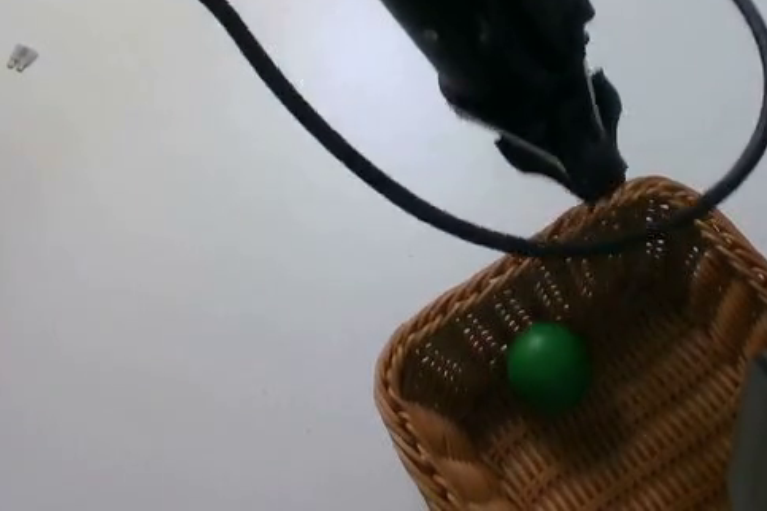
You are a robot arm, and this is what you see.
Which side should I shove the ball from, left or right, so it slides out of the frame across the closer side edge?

Left

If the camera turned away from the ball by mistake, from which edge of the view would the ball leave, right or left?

Right

